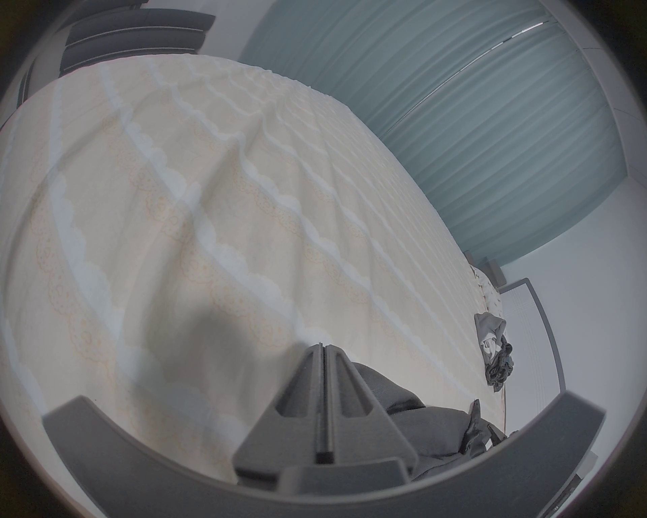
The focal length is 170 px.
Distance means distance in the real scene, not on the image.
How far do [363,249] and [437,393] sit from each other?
231mm

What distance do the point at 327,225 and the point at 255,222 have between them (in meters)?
0.076

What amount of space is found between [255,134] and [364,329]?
0.239 meters

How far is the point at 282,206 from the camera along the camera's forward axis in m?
0.147

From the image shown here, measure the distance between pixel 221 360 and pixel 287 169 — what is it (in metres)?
0.181

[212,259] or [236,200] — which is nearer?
[212,259]

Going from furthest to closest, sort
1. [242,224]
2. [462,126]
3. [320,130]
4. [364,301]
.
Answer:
[462,126], [320,130], [364,301], [242,224]

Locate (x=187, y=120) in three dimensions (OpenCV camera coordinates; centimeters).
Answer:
(-13.5, -13.9, 11.8)

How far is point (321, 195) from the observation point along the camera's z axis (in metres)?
0.195

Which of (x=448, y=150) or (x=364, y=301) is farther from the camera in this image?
(x=448, y=150)

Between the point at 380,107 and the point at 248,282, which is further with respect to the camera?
the point at 380,107

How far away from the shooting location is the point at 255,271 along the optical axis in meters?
0.109

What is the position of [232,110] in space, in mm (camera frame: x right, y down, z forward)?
(-116, -191, 167)

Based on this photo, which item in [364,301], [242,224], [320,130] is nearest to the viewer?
[242,224]

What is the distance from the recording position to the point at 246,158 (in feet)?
0.481

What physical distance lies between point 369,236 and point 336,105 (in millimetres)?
885

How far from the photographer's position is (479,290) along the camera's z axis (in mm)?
947

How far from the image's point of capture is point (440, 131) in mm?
962

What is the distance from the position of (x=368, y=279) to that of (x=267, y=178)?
144 millimetres

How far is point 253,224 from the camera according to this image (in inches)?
4.87

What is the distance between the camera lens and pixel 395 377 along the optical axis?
14.6 centimetres

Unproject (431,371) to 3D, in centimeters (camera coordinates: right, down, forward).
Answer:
(15.2, 15.7, 19.3)

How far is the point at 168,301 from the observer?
6.9 centimetres
